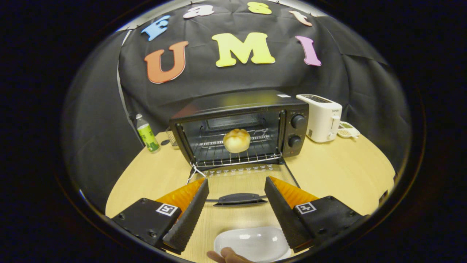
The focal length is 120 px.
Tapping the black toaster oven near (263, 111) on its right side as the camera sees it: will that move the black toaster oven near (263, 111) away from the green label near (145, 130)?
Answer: No
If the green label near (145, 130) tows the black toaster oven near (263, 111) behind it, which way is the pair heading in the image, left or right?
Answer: Left
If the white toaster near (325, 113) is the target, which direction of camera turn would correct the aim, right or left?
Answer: Right
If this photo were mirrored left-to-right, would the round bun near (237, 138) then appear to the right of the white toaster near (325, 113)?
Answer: Yes
